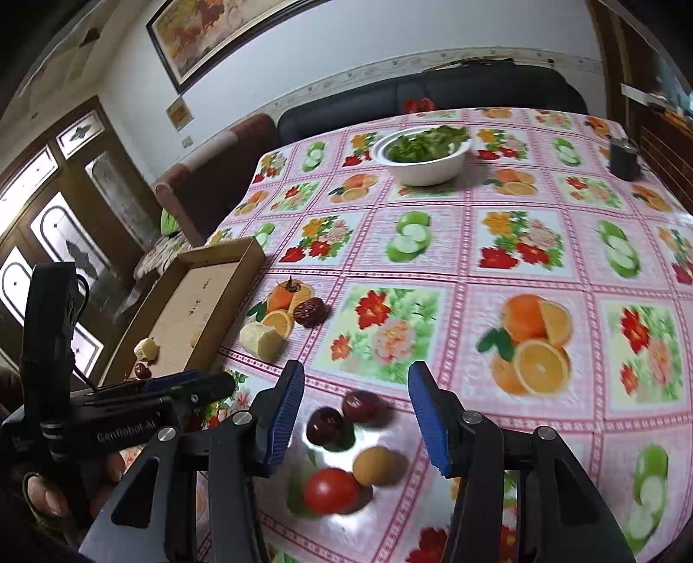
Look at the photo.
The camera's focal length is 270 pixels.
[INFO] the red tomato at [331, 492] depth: 4.9 inches.
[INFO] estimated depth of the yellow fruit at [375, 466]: 5.4 inches.
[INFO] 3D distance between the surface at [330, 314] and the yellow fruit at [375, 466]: 6.0 inches.
